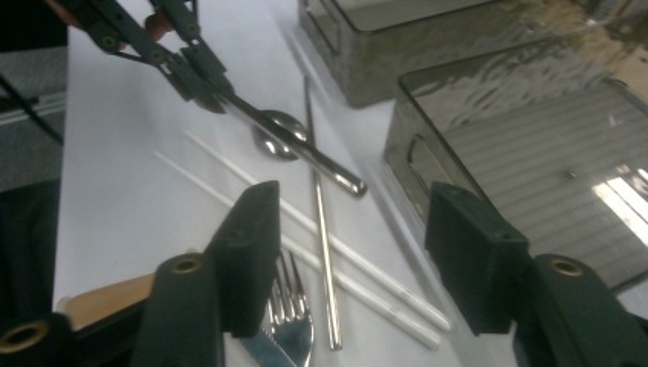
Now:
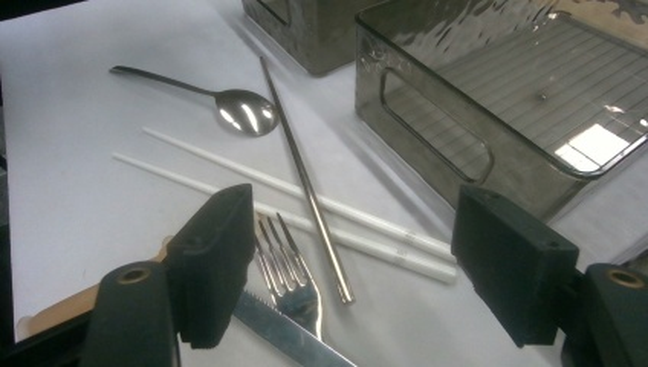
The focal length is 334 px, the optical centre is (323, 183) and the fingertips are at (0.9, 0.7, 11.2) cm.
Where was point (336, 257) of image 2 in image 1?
[334, 299]
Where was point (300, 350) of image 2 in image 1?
out of view
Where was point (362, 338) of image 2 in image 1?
out of view
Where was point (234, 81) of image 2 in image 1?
[276, 98]
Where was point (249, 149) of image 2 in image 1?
[277, 172]
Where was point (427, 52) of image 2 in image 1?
[465, 108]
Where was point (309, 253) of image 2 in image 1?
[311, 289]
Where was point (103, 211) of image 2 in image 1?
[139, 208]
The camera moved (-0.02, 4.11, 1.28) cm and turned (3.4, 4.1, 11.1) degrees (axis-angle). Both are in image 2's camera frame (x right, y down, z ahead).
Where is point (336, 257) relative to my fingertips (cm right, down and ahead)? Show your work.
Match in image 1: (334, 299)
Lens distortion: small
Without the rotation = (334, 299) rotated by (-3.4, -4.1, -11.1) degrees = (335, 319)
Parallax in y = 319 − 257 = 62 px
Pixels from centre = 319 − 183 = 136 px
Depth = (focal length × move down − pixels from centre × move ahead) ÷ parallax = (334 × 4.11 − 136 × 1.28) ÷ 62 = (1372.74 − 174.08) ÷ 62 = 1198.66 ÷ 62 = 19.3 cm
Right of the camera = (x − centre x) × depth ÷ focal length = (336 − 323) × 19.3 ÷ 334 = 0.8 cm
Down from the camera = (y − centre y) × depth ÷ focal length = (257 − 183) × 19.3 ÷ 334 = 4.3 cm
Offset = (right, down, depth) − fingertips = (0.8, 4.3, 19.3) − (0.9, 0.7, 11.2) = (-0.1, 3.6, 8.1) cm
If I closed now, would that point be between the fingertips? no
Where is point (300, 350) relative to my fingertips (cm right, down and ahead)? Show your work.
Match in image 1: out of view, so can't triangulate
Depth by eye ≈ 15.8 cm
Right of the camera = (x − centre x) × depth ÷ focal length = (300 − 323) × 15.8 ÷ 334 = -1.1 cm
Down from the camera = (y − centre y) × depth ÷ focal length = (350 − 183) × 15.8 ÷ 334 = 7.9 cm
Offset = (right, down, depth) − fingertips = (-1.1, 7.9, 15.8) − (0.9, 0.7, 11.2) = (-2.0, 7.2, 4.6) cm
If I closed now, would that point be between the fingertips? no
